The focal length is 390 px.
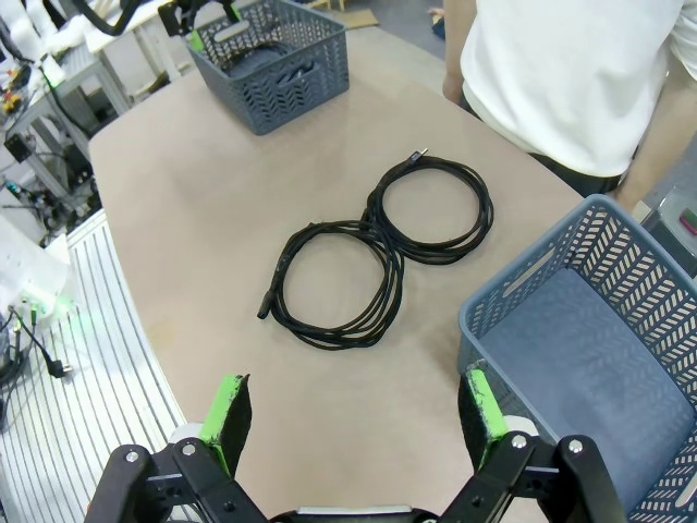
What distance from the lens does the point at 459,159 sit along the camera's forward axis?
554mm

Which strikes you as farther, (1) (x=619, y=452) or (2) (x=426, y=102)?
(2) (x=426, y=102)

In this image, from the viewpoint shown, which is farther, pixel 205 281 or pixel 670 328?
pixel 205 281

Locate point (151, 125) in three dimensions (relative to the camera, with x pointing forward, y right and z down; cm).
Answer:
(72.2, -41.4, -30.4)

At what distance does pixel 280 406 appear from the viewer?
412 mm

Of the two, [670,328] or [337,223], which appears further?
[337,223]

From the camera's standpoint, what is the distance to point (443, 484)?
1.140ft

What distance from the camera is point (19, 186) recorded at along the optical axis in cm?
160.2

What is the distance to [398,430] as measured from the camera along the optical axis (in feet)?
1.25

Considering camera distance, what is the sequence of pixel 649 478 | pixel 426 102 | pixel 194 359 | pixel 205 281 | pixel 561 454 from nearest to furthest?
pixel 561 454 → pixel 649 478 → pixel 194 359 → pixel 205 281 → pixel 426 102

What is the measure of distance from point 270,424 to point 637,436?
1.363 feet

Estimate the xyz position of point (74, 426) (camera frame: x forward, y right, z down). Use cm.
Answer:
(56.5, -50.8, 29.1)

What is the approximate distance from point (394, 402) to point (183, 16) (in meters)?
0.62

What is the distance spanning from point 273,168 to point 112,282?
42.5 centimetres

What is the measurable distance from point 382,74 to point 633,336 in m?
0.61

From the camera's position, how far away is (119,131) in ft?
2.44

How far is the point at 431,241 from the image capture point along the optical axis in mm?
490

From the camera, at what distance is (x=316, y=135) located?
62.0cm

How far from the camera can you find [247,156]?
620 millimetres

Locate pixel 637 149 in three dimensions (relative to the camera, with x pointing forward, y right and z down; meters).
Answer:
(0.478, 0.452, -0.188)

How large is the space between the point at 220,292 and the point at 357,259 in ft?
0.60

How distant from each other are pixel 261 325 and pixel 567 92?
0.51 metres

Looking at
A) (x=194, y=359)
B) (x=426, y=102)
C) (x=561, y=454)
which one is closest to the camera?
(x=561, y=454)
